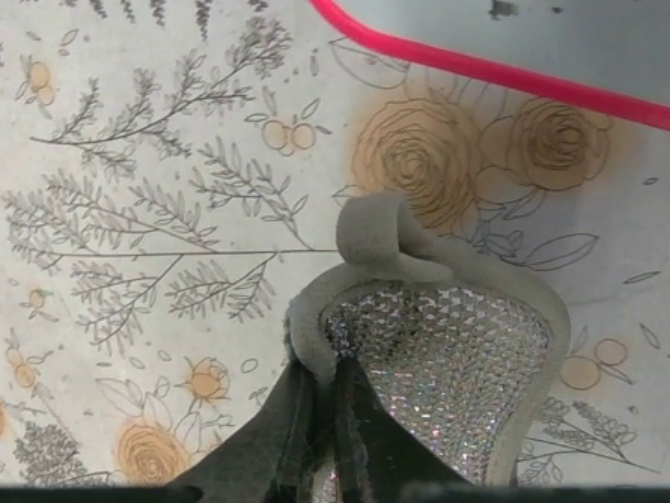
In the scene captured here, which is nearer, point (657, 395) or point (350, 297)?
point (350, 297)

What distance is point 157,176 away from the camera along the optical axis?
0.781 ft

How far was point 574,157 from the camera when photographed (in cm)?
17.8

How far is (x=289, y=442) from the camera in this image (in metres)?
0.092

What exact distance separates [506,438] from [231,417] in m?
0.123

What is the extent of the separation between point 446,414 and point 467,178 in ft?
0.235

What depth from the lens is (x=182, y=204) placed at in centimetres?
23.6

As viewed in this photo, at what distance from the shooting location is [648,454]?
0.186 metres

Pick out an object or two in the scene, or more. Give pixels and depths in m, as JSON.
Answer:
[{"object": "grey glittery sponge", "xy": [444, 350], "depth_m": 0.151}]

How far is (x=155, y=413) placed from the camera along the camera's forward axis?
0.870ft

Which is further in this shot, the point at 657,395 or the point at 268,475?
the point at 657,395

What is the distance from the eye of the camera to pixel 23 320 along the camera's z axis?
0.287 meters

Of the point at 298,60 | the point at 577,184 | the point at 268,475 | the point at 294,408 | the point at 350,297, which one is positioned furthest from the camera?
the point at 298,60

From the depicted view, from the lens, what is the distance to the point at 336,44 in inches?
7.85

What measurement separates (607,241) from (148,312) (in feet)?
0.553

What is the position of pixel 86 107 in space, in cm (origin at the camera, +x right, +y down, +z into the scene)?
(-9.3, -5.3, 24.5)

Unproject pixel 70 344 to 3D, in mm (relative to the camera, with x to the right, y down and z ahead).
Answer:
(-115, 40, 278)

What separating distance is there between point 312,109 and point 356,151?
1.9cm
